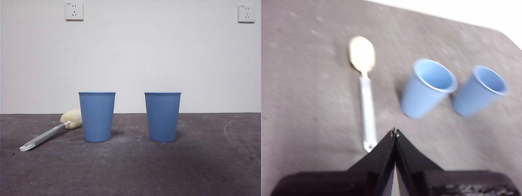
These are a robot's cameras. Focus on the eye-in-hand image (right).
Which way is the brush near x=366, y=106 from the gripper, left or right? Answer: Left.
In this picture, how far from the camera is the brush near x=366, y=106? Answer: That's 0.356 m.
